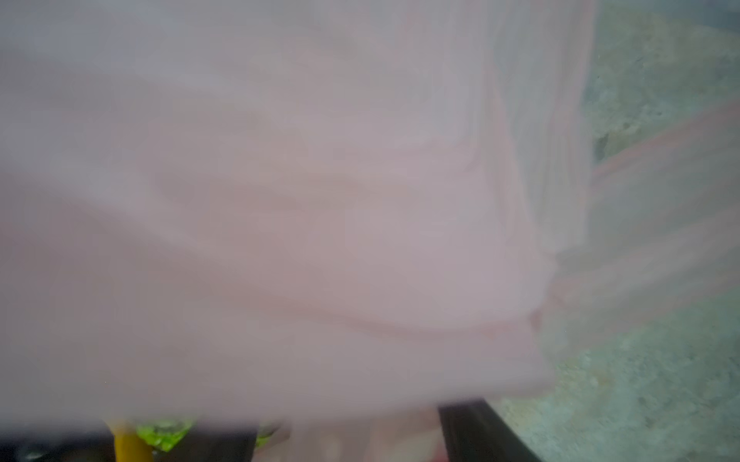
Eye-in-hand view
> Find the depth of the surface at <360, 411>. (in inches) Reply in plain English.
The depth is 6.2 in.
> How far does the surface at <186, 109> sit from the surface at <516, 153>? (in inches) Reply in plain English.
Estimated: 8.7 in.
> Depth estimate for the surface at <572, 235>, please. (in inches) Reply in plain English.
6.9 in from the camera.
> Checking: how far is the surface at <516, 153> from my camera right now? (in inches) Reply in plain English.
Looks like 7.0 in.
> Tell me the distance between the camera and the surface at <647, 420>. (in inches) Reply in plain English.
6.6 in or so.
